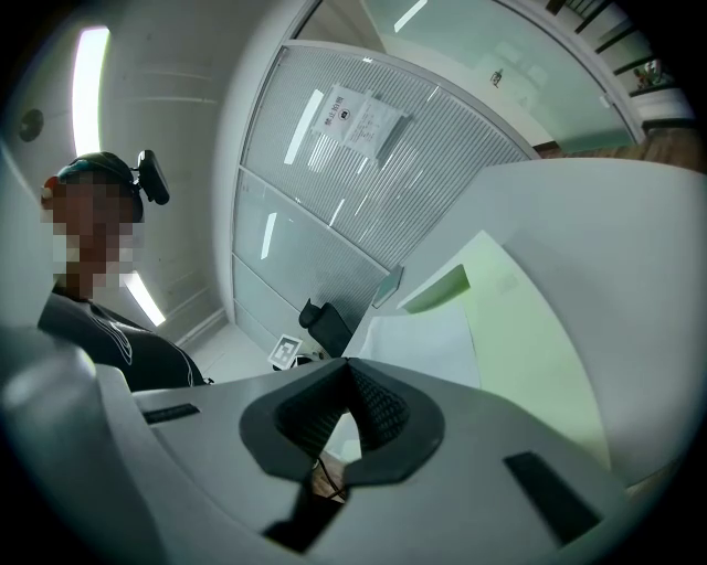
- pixel (221, 372) / pixel (502, 210) distance (inches): 172.4
- pixel (417, 205) / pixel (246, 311) distance (inches): 117.1
- pixel (413, 274) / pixel (296, 236) distance (inches): 41.5
- farthest of pixel (394, 157) and pixel (246, 311): pixel (246, 311)
- pixel (502, 210) or pixel (413, 274) nearer camera: pixel (502, 210)
